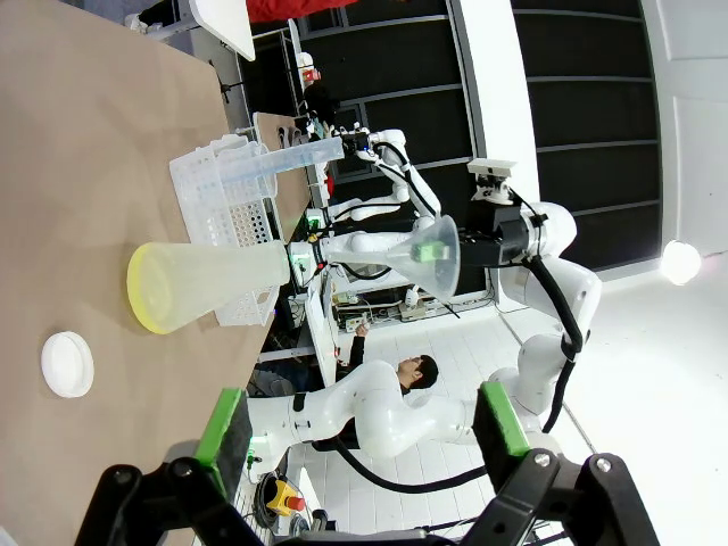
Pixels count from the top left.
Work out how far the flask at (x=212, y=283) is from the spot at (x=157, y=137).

It comes to 25.9 cm.

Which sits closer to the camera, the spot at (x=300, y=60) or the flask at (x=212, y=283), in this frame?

The flask at (x=212, y=283) is nearer the lens.

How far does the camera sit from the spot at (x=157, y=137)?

Roughly 49.7 cm.

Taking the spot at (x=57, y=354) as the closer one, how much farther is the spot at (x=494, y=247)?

That's about 25.7 cm.

